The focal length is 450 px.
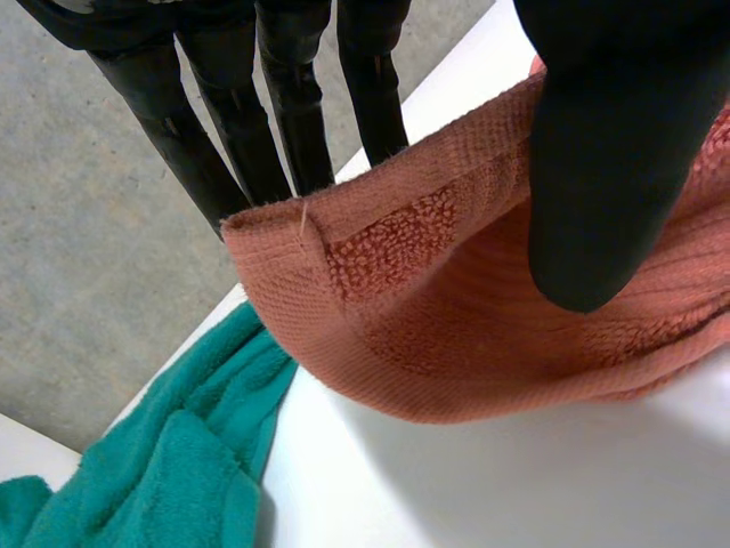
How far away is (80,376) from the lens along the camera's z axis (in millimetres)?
528

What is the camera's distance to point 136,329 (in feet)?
1.764

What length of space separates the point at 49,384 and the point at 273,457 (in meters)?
0.438

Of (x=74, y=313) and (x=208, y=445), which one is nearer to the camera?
(x=208, y=445)

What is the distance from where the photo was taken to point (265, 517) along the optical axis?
0.200m

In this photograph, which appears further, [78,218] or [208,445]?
[78,218]

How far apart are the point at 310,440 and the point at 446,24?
60.8 centimetres

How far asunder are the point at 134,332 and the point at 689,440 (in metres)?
0.558

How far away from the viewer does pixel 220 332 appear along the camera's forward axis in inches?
10.92

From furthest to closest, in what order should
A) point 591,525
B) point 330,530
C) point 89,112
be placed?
point 89,112, point 330,530, point 591,525

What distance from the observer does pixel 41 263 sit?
1.560 feet

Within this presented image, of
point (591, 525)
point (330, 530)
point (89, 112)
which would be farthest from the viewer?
point (89, 112)

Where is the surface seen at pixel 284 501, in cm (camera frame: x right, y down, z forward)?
(-3.6, 10.0, 19.9)

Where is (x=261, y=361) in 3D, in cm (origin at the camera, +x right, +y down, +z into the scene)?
(-6.2, 4.9, 26.5)

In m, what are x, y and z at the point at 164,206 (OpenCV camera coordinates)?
(-0.230, -0.082, 0.509)

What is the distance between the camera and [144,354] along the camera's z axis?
550 millimetres

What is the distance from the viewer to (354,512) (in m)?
0.170

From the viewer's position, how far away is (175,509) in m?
0.203

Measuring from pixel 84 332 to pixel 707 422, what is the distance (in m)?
0.577

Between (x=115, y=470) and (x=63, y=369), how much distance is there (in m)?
0.316

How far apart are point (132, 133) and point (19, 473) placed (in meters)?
0.377

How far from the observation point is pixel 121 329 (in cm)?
53.1

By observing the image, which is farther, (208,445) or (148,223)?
(148,223)
